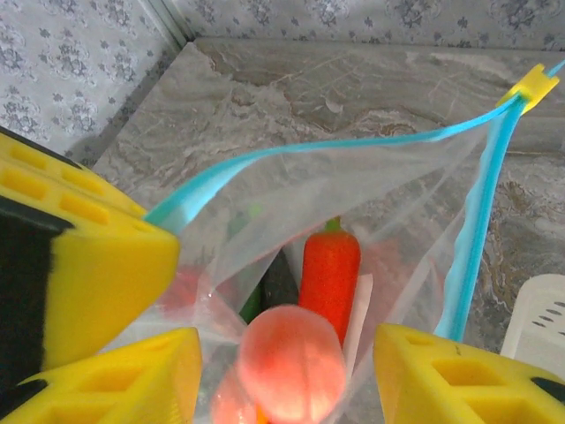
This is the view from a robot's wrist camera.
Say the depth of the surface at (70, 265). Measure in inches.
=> It's 2.5 in away.
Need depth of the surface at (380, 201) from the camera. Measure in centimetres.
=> Roughly 34.4 cm.
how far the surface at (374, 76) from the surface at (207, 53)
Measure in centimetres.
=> It comes to 30.2 cm.
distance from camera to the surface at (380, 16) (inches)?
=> It's about 17.4 in away.
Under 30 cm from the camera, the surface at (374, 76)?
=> No
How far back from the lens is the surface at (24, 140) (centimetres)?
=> That's 9.2 cm.
